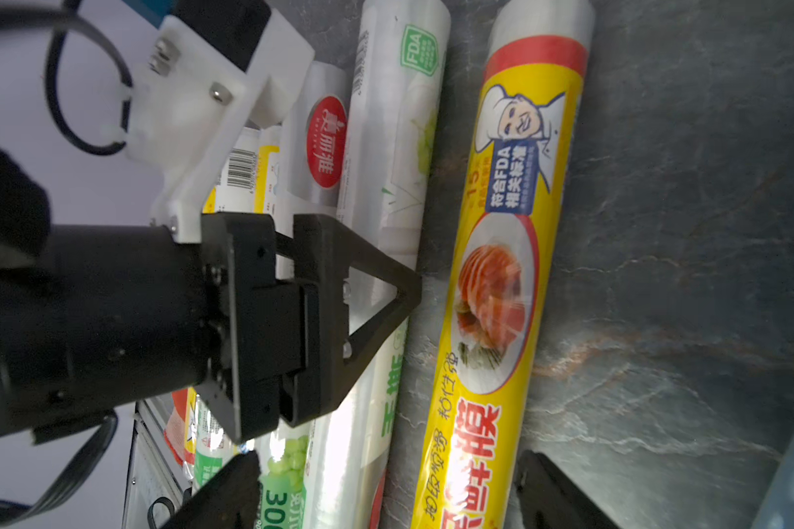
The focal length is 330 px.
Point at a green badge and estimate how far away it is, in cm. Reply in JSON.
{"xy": [419, 48], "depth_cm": 16.2}
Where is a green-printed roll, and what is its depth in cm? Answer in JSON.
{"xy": [275, 516], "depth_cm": 21.3}
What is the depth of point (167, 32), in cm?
10.4
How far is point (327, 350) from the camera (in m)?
0.115
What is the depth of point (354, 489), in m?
0.179
